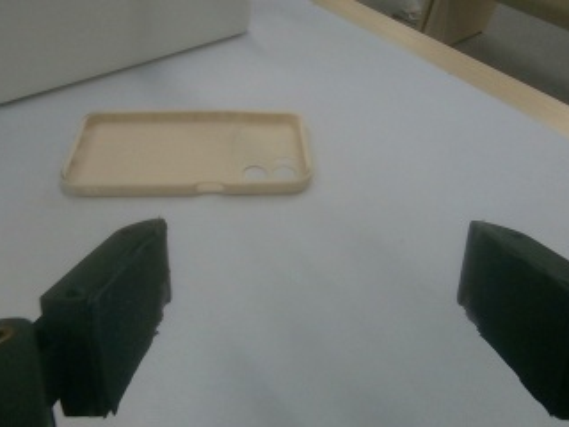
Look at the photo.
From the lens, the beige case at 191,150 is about 11.3 inches away.
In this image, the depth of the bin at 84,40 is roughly 12.2 inches.
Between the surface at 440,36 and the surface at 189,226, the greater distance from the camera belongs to the surface at 440,36.
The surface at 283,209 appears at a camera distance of 10.2 inches.
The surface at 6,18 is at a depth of 10.5 inches.
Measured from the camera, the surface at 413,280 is 9.0 inches away.
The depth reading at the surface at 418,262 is 9.3 inches.
